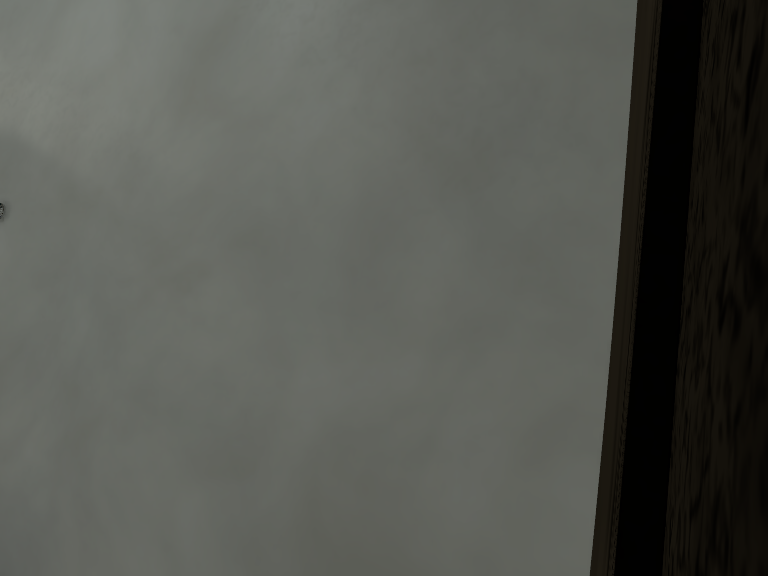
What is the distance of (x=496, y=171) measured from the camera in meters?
1.000

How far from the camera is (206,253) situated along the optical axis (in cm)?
123.1

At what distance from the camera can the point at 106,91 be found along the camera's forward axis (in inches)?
58.08

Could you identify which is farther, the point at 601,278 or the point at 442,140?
the point at 442,140

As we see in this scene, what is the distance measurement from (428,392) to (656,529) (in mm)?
475

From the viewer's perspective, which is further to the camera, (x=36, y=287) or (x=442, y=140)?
(x=36, y=287)

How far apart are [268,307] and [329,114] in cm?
42.2

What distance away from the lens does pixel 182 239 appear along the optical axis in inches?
49.87

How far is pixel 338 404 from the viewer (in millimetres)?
1034

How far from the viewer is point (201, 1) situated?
4.583ft

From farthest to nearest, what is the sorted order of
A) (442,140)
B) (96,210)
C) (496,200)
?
(96,210), (442,140), (496,200)

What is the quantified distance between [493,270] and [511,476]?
339mm

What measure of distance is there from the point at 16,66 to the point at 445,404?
1.635 metres

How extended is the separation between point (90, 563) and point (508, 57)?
1.334 m

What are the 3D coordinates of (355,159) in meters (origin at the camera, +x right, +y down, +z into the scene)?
(-0.057, -0.258, 1.124)

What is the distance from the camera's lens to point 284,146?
120.3cm

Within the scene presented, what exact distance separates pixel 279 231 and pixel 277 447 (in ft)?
1.421

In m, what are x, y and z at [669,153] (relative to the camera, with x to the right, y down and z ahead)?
(0.305, -0.144, 0.597)

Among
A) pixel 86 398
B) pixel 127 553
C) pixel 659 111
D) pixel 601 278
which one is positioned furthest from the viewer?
pixel 86 398

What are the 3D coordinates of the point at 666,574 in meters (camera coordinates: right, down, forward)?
(0.243, 0.246, 0.481)

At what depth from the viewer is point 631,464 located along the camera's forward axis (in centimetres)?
55.5

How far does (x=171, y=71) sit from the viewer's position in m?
1.390

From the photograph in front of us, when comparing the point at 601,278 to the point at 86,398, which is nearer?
the point at 601,278
